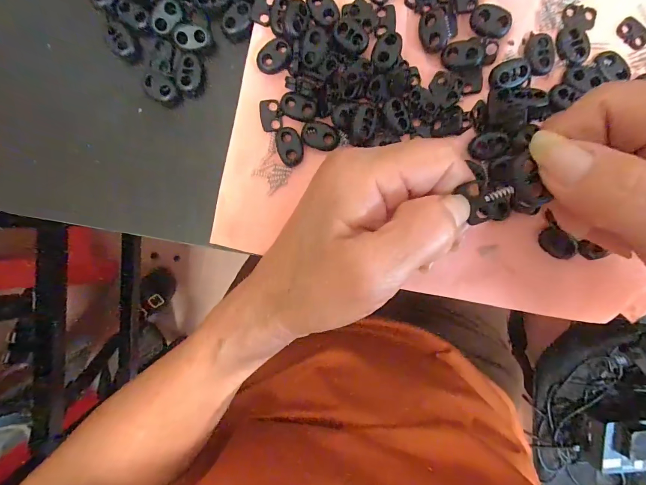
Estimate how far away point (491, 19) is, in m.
0.18
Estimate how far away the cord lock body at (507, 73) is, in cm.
18.3
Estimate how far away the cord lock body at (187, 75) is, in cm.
19.2
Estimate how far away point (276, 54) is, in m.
0.18
